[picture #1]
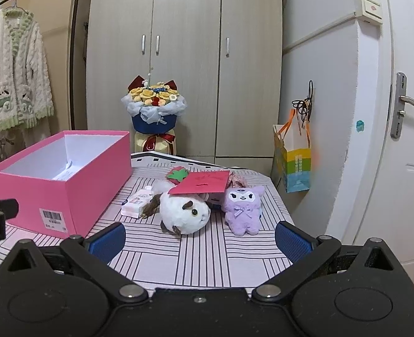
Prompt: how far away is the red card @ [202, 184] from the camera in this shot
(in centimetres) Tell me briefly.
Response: The depth is 40.7 cm.

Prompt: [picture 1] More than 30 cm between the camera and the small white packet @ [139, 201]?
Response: yep

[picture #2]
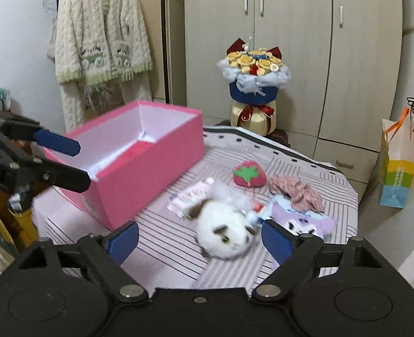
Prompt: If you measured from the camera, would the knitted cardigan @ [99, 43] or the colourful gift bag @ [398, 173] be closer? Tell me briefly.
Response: The colourful gift bag is nearer.

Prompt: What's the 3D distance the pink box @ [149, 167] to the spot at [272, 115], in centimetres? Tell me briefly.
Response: Approximately 66.7 cm.

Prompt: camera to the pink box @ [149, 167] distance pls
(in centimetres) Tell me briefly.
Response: The camera is 39.4 cm from the pink box @ [149, 167].

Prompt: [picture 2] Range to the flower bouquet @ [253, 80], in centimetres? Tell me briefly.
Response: 77.9 cm, roughly.

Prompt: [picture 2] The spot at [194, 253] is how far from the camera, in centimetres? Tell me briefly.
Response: Looks like 33.3 cm.

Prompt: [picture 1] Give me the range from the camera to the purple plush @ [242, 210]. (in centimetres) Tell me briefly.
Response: Its depth is about 39.7 cm.

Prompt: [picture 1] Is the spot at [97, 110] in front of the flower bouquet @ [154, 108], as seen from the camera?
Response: nope

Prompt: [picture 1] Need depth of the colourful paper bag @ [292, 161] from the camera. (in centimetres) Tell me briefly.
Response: About 83.8 cm.

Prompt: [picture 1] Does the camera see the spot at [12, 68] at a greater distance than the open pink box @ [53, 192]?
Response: yep

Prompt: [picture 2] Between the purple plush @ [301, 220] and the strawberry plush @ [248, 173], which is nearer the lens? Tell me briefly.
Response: The purple plush sits closer.

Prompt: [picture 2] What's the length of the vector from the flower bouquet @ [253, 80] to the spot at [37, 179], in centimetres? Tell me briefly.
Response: 77.6 cm or so.

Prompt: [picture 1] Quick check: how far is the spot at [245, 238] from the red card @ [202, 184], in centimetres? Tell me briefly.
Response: Roughly 12.1 cm.

